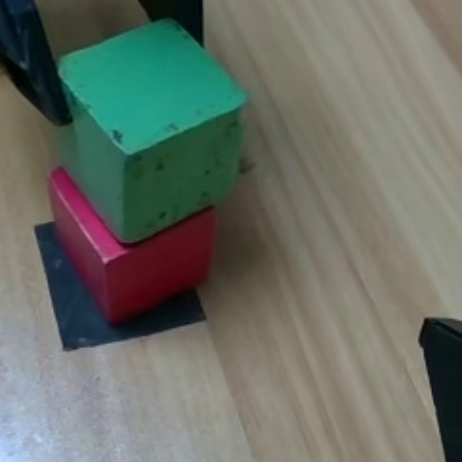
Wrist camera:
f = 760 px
**Question:** how wide would u say the green block at 149,138 is
Answer in a sentence.
**Answer:** The real width of the green block at 149,138 is roughly 58 millimetres.

**Question:** distance the green block at 149,138 and the red block at 128,277
Answer in a sentence.
**Answer:** The actual distance between the green block at 149,138 and the red block at 128,277 is close to 53 millimetres.

**Question:** How far away from the viewer does the green block at 149,138 sit? Answer in a sentence.
**Answer:** From where the picture was taken, the green block at 149,138 is about 196 millimetres away.

